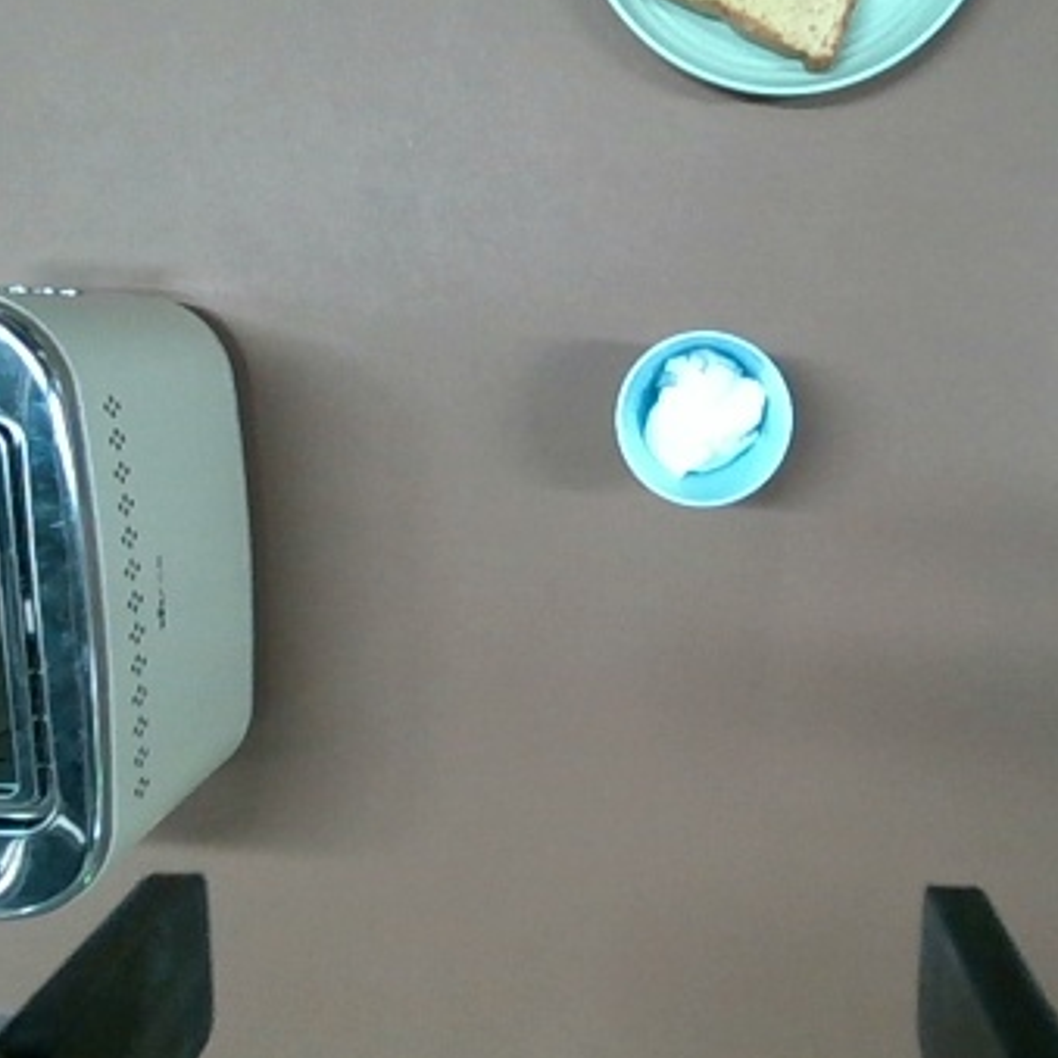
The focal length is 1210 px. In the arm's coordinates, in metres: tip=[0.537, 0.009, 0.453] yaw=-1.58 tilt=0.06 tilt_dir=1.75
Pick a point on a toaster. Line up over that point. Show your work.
Toaster: pixel (32, 447)
Spot straight below the gripper: (673, 526)
Gap right in the picture: about -0.231 m
Gap up in the picture: about 0.056 m
Picture right, in the arm's axes = (cos(yaw), sin(yaw)) = (cos(-1.58), sin(-1.58)) = (-0.009, -1.000)
Picture up, in the arm's axes = (-sin(yaw), cos(yaw)) = (1.000, -0.009)
Move = gap right * picture right + gap up * picture up = -0.231 * (-0.009, -1.000) + 0.056 * (1.000, -0.009) = (0.058, 0.230) m
Goal = tip + move = (0.537, 0.009) + (0.058, 0.230) = (0.595, 0.239) m
Length of the move = sqrt(0.058^2 + 0.230^2) = 0.237 m
Lined up before the move (within 0.02 m)? 0.237 >= 0.02, so no
